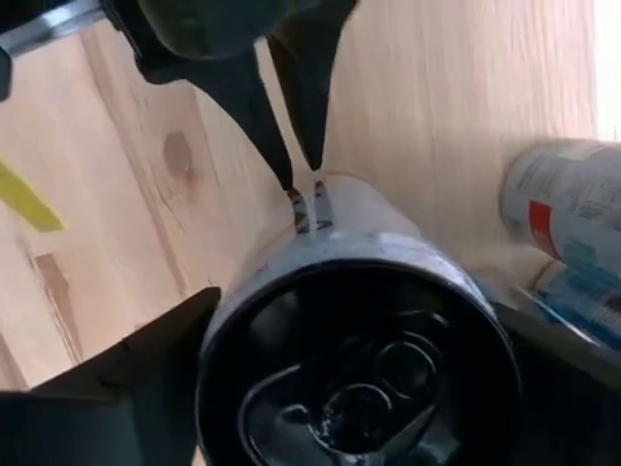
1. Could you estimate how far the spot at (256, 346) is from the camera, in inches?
about 2.9 inches
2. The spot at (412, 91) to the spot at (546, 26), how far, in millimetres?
about 69 millimetres
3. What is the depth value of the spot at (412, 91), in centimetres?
about 20.6 centimetres
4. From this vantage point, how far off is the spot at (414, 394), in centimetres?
about 7.5 centimetres
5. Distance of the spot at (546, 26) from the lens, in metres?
about 0.199 metres
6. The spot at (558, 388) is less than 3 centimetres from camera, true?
no
